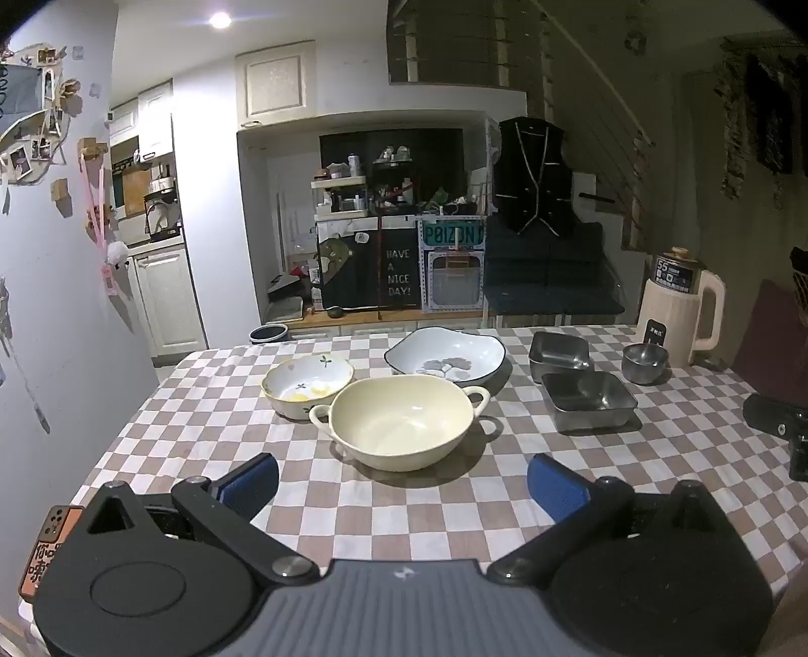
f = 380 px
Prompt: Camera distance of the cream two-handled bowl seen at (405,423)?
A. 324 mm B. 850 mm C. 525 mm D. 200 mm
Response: C

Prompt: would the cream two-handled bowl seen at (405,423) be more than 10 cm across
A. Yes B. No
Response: A

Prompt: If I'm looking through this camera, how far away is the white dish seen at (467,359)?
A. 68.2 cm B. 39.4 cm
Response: A

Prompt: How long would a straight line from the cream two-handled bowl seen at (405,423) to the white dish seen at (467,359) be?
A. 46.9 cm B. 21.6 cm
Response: B

